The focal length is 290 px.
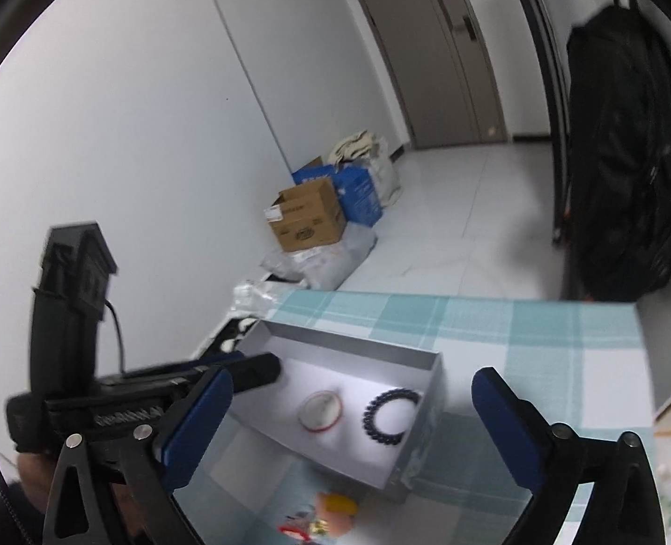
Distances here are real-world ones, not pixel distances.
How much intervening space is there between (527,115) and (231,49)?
6.579ft

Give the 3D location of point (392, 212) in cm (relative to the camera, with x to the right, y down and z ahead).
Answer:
(29.6, -31.6, 146.9)

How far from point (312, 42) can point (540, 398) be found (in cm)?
190.4

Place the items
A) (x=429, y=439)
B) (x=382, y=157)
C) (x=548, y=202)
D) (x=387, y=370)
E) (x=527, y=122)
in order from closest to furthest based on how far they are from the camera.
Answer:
(x=429, y=439)
(x=387, y=370)
(x=548, y=202)
(x=382, y=157)
(x=527, y=122)

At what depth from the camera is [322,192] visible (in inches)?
42.11

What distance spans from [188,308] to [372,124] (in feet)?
5.72

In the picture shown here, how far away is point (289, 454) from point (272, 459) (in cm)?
1.8

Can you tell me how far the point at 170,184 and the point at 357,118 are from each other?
135.9cm

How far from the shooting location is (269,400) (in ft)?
0.86

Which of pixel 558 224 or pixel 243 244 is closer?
pixel 558 224

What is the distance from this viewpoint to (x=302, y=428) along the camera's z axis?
22.5 centimetres

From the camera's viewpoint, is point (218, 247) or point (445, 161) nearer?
point (218, 247)

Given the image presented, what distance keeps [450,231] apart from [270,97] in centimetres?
103.2

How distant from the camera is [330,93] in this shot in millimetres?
1507

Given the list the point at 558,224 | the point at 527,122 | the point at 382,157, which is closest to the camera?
the point at 558,224

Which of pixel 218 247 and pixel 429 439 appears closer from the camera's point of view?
pixel 429 439

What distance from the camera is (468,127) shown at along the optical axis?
1928 millimetres

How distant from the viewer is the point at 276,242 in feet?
4.14

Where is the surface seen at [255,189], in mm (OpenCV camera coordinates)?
(-338, -349, 1155)

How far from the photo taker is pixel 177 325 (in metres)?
0.91

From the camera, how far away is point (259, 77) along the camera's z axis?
42.82 inches

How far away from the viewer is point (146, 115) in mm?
727

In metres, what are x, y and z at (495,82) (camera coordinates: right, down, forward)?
(1.151, -1.437, 1.551)
